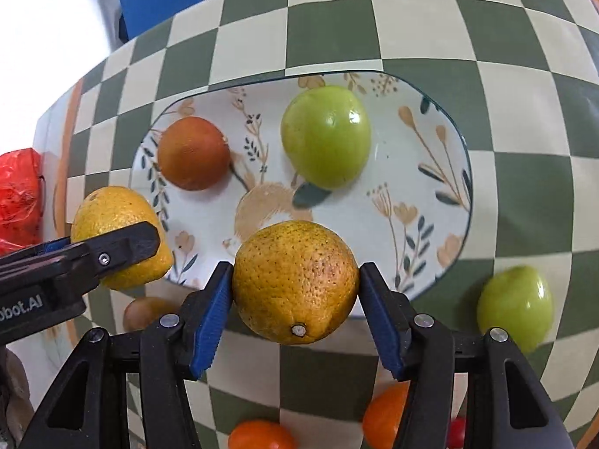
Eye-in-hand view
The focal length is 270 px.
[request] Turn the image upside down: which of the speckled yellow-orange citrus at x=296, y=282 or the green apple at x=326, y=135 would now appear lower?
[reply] the green apple
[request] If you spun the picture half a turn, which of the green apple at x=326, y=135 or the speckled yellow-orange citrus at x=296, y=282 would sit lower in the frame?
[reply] the green apple
